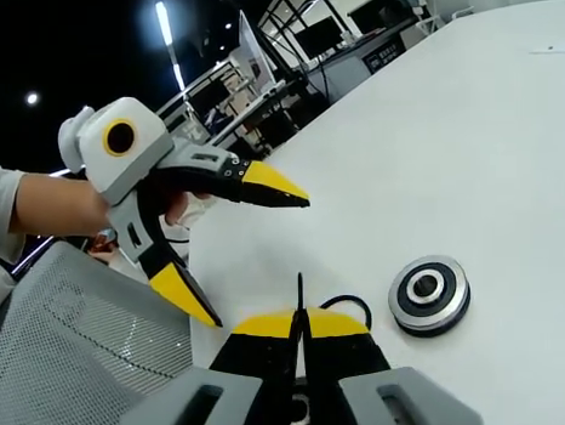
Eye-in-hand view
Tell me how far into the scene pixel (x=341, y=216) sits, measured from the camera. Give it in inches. 9.3in
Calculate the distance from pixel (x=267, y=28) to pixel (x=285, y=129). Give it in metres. 2.767m
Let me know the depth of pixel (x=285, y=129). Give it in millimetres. 3416mm
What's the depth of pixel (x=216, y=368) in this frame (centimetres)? 6.4cm
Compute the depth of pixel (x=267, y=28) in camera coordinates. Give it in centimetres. 428.4cm
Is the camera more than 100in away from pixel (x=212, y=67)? Yes
